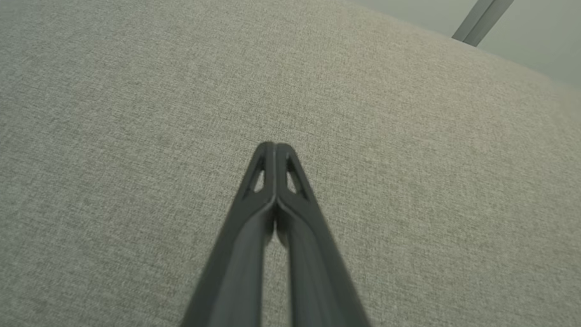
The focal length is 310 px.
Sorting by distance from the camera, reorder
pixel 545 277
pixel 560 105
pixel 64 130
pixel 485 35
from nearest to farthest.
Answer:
pixel 64 130 < pixel 545 277 < pixel 560 105 < pixel 485 35

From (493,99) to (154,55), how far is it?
304 mm

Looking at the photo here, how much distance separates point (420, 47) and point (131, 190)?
320 millimetres

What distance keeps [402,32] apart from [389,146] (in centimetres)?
20.2

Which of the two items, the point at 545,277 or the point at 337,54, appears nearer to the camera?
the point at 545,277

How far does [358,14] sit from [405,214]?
26.8cm

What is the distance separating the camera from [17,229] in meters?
0.13

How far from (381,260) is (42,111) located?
0.20 meters

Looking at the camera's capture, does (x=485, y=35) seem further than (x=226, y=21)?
Yes

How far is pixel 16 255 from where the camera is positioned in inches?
4.90

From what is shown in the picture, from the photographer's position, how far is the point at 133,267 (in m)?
0.14

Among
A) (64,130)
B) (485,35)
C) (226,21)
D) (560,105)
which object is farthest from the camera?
(485,35)

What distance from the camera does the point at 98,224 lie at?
5.56 inches

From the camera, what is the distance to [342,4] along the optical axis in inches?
14.69

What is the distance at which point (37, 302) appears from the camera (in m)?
0.12

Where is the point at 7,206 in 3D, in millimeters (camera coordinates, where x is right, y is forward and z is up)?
(-130, 133, -20)

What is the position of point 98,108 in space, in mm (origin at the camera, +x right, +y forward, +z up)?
(-113, 173, 32)

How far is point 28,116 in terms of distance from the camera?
158 mm

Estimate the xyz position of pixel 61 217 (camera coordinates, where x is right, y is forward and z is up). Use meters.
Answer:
(-0.106, 0.137, -0.025)

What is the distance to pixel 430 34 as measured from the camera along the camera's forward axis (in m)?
0.38

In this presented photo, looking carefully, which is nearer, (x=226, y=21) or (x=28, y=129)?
(x=28, y=129)

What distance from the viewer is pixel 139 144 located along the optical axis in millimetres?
168

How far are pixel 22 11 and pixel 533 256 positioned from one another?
0.39 metres
